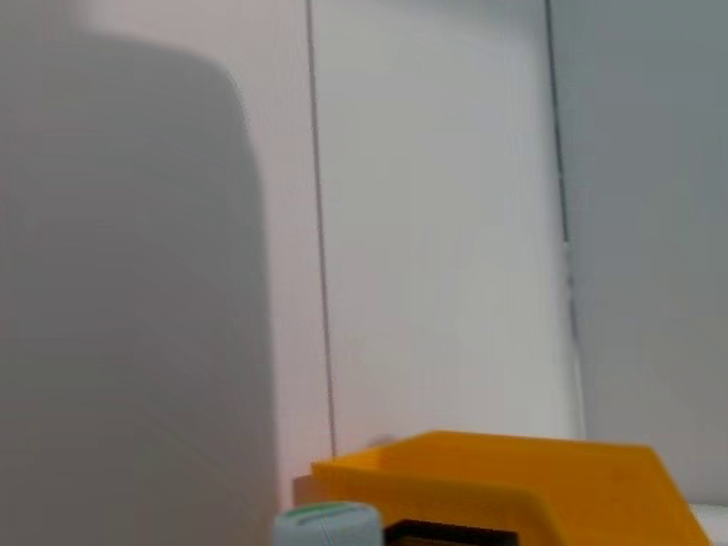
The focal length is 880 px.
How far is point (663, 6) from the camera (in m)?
0.928
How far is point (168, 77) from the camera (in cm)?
56.1
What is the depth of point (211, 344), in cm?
56.3
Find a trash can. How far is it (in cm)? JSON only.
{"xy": [507, 470], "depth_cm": 66.1}
